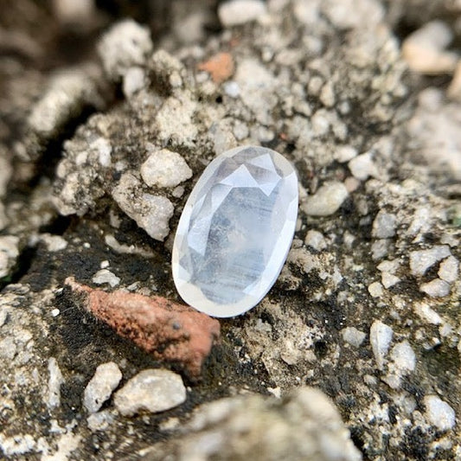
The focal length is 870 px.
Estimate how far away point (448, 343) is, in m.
0.059
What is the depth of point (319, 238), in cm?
6.3
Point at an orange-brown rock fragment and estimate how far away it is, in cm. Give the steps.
Pixel: (154, 324)
Opposite edges: (66, 283), (209, 348)
Apparent size = √((209 - 66)² + (348 - 283)²) = 157 px
Physical size ≈ 1.0 cm
Depth = focal length · physical size / apparent size = 870 · 1.0 / 157 = 5.5 cm
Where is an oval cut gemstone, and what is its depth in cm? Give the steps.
Pixel: (236, 231)
Opposite edges: (205, 312), (265, 148)
Apparent size = √((265 - 205)² + (312 - 148)²) = 175 px
Physical size ≈ 1.2 cm
Depth = focal length · physical size / apparent size = 870 · 1.2 / 175 = 6.0 cm
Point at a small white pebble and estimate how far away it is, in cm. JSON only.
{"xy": [150, 393], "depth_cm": 5.5}
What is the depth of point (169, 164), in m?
0.062
